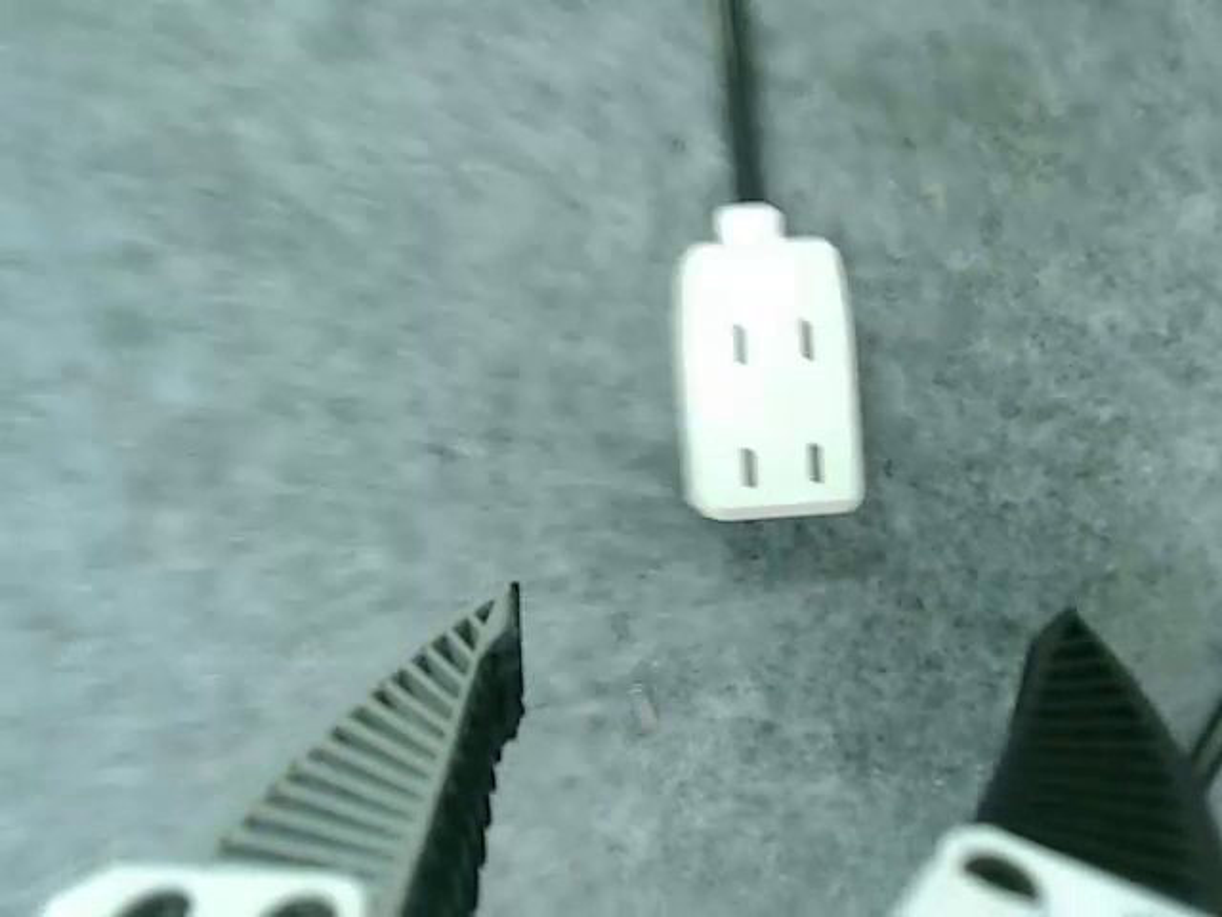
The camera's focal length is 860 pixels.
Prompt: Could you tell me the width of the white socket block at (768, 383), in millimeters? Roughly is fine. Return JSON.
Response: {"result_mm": 32}

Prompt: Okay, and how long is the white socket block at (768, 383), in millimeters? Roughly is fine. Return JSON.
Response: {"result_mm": 58}

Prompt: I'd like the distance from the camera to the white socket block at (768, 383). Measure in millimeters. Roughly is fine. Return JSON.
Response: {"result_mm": 153}

